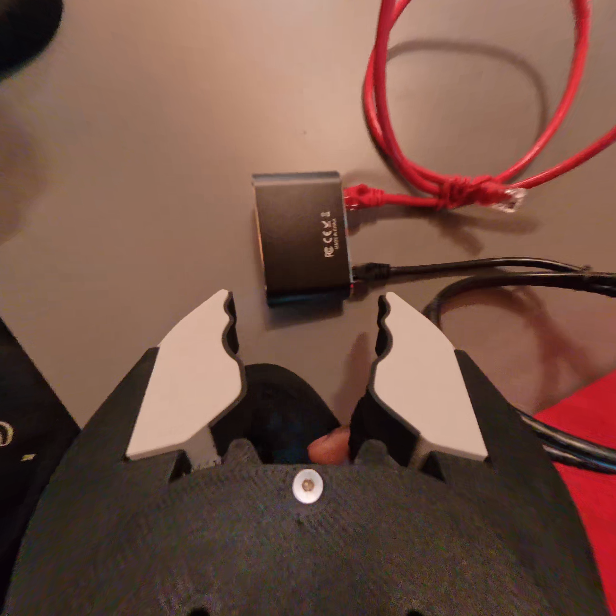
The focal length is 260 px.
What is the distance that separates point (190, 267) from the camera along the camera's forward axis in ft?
0.551

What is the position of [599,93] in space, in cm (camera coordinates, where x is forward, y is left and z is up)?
(18.3, -20.7, 15.2)

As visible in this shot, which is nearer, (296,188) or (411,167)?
(296,188)

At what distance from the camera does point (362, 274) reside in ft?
0.532

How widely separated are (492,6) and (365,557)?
308mm

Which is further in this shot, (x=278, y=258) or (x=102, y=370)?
(x=102, y=370)

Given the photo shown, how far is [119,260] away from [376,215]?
6.70 inches

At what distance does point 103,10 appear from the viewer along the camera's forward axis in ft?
0.543

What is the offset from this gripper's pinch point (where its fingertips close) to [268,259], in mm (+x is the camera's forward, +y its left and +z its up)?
(-2, 21, 19)

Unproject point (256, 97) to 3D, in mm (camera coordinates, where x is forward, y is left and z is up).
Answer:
(171, 34, 139)

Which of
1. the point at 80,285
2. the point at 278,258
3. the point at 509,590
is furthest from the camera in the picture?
the point at 80,285

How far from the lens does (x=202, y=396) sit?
0.235 feet

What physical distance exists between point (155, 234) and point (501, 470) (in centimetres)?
19.7

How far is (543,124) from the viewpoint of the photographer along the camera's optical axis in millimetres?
181

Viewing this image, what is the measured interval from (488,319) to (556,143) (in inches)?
5.25

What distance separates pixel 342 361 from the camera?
6.80 inches

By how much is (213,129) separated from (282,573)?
0.697 feet

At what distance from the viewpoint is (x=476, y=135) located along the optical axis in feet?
0.585

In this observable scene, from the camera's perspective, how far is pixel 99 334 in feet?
0.540

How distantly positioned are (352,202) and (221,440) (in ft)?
0.476

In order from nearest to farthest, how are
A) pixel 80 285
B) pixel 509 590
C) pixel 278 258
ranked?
1. pixel 509 590
2. pixel 278 258
3. pixel 80 285

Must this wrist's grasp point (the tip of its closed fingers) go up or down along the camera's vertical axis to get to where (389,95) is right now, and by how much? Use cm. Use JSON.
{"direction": "up", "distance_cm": 13.6}

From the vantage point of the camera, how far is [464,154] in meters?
0.178

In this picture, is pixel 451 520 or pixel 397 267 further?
pixel 397 267

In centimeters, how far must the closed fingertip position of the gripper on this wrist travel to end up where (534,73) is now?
22.5

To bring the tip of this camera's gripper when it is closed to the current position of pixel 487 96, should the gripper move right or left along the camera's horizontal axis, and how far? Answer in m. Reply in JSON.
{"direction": "right", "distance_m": 0.125}

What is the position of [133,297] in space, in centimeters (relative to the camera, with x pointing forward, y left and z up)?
(16.6, 11.2, 0.7)
